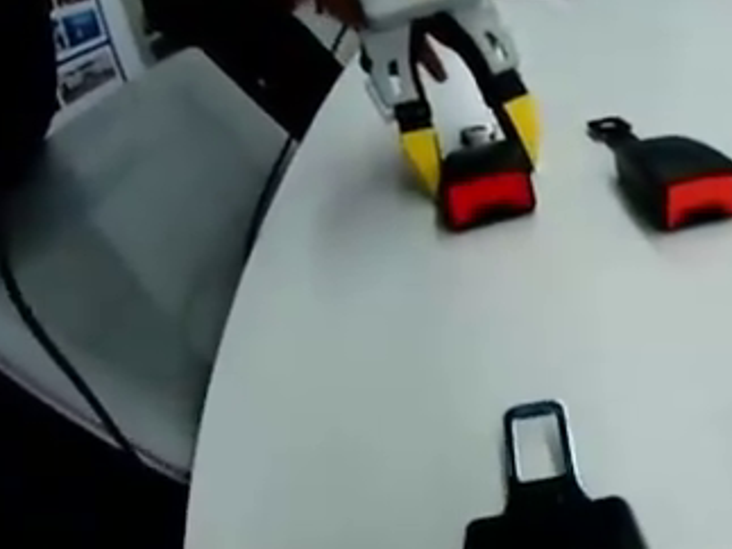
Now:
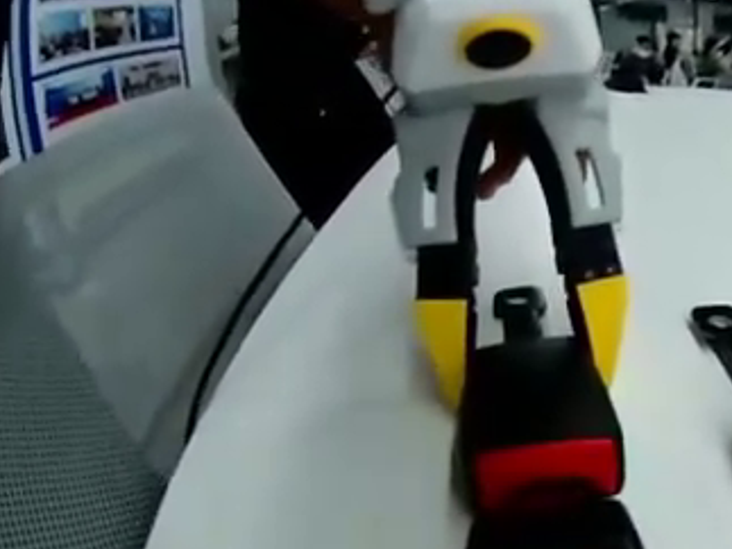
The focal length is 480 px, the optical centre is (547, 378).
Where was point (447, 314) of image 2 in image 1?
[421, 139]
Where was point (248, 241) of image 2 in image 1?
[247, 156]
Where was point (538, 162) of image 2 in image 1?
[460, 46]
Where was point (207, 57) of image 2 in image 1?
[136, 46]
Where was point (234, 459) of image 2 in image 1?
[283, 266]
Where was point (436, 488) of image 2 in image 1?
[426, 233]
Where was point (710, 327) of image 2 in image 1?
[601, 130]
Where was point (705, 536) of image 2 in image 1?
[595, 221]
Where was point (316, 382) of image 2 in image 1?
[332, 213]
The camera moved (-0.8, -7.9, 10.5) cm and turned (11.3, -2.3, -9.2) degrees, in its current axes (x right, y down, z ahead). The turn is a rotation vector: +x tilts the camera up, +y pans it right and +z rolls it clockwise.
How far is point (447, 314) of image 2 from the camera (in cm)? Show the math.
In image 1: (421, 139)
Lens distortion: too large to triangulate
Depth ≈ 18.3 cm
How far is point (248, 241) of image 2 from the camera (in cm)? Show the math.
In image 1: (247, 156)
Lens distortion: too large to triangulate
Depth ≈ 33.3 cm
